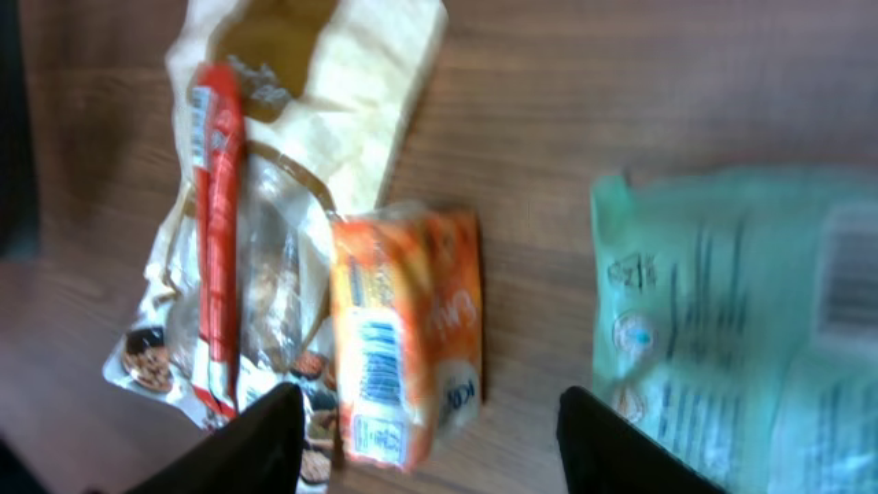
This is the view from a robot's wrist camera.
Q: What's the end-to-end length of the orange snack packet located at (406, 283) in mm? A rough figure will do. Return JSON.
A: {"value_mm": 71}
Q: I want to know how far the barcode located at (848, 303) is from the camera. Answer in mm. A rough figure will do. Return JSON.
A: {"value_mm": 92}
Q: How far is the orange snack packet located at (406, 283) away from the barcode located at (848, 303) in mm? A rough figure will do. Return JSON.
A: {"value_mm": 99}
